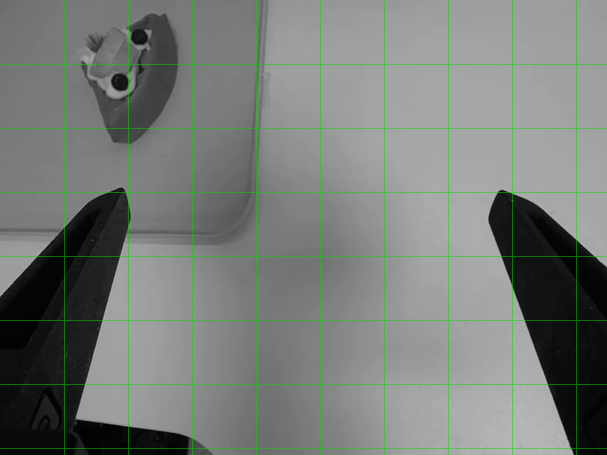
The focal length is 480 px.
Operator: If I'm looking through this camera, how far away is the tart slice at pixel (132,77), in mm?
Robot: Roughly 351 mm.
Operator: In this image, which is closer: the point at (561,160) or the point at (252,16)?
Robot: The point at (561,160).
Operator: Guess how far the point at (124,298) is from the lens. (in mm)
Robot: Roughly 368 mm.
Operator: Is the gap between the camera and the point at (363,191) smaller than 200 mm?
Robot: No.
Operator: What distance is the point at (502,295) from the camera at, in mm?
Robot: Roughly 323 mm.
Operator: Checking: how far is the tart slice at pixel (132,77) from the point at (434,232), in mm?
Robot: Roughly 251 mm.
